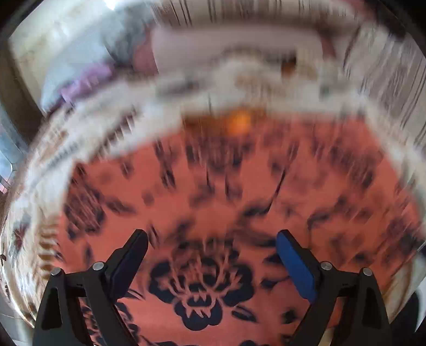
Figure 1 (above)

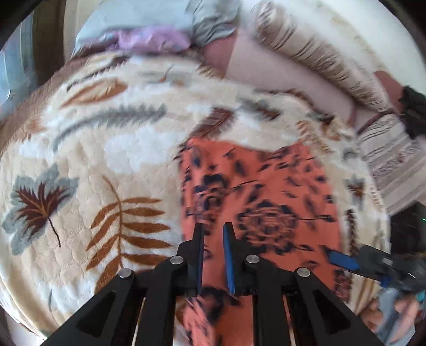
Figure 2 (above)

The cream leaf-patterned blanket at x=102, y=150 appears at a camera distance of 20 centimetres.
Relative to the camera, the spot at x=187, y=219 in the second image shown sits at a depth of 16 centimetres.
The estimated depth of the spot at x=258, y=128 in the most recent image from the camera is 35 centimetres.
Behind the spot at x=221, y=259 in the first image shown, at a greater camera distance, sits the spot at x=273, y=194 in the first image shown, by 3 centimetres.
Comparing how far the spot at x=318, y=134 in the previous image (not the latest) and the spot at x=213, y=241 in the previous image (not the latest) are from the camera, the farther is the spot at x=318, y=134 in the previous image (not the latest).
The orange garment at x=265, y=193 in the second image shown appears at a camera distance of 19 centimetres.
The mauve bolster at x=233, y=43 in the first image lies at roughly 41 centimetres from the camera.
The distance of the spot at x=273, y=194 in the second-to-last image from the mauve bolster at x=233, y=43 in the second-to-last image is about 51 centimetres.
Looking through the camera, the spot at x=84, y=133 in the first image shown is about 29 centimetres away.
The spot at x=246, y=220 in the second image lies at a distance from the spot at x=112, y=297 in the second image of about 14 centimetres.
